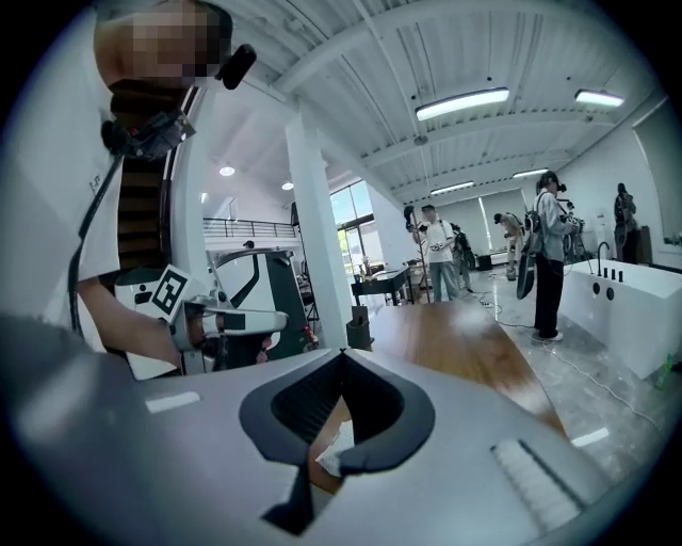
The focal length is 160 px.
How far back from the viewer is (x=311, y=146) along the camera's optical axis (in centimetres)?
122.7

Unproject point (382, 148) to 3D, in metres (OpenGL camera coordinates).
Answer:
(0.657, 2.046, -2.279)

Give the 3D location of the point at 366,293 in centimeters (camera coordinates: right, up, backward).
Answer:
(24.6, -24.6, -168.0)

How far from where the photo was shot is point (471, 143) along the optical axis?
2.00 meters

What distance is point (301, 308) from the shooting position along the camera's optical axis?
140.8 centimetres

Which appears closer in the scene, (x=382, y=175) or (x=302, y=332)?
(x=302, y=332)

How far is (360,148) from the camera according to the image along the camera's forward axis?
224.2 centimetres

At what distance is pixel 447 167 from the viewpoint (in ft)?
9.70

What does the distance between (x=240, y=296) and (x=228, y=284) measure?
0.13 m

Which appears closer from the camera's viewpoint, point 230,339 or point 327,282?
point 230,339

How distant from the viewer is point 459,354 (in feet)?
1.32

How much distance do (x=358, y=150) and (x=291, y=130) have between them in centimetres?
144.3

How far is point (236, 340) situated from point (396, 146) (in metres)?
3.03

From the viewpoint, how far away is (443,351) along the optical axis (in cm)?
44.6

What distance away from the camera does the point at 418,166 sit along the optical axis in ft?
9.66

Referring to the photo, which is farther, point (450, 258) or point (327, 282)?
point (450, 258)

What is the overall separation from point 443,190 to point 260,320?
477.8 cm

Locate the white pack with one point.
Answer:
(338, 446)
